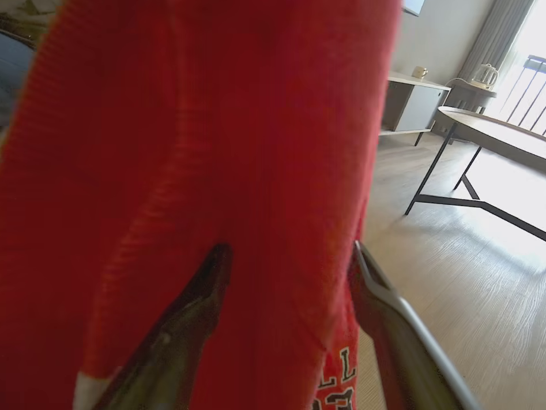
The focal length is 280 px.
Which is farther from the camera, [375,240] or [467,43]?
[467,43]

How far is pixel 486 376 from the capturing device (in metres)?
0.690

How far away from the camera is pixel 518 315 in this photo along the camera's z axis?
897mm

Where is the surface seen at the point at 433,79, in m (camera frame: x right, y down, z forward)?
(1.477, -1.156, 2.527)

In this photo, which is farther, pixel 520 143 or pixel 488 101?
pixel 488 101

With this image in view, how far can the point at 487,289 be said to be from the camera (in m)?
0.984

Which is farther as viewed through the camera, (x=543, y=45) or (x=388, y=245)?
(x=543, y=45)

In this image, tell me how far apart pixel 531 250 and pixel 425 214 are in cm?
51.2

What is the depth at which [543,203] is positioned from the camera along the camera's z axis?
1819 mm

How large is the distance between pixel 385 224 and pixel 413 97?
117.1 cm

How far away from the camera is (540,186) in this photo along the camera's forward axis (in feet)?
6.961

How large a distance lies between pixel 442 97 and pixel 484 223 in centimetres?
118.5

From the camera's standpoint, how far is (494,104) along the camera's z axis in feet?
9.118

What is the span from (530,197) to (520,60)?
1.589 metres

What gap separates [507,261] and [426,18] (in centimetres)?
185.8

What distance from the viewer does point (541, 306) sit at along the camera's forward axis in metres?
0.954

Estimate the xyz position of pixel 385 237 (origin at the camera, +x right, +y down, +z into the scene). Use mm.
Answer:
(458, 132, 1141)

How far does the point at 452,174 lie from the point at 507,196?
1.175ft

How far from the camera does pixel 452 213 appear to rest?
4.705 ft

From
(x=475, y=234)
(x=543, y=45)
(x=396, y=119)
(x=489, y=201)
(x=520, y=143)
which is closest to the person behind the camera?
(x=520, y=143)

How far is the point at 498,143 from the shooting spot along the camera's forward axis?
0.965 meters

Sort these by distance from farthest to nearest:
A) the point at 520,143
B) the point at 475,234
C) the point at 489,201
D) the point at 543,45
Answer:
the point at 543,45 > the point at 489,201 > the point at 475,234 > the point at 520,143

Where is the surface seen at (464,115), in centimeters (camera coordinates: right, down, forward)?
(90.4, -42.1, 128.9)
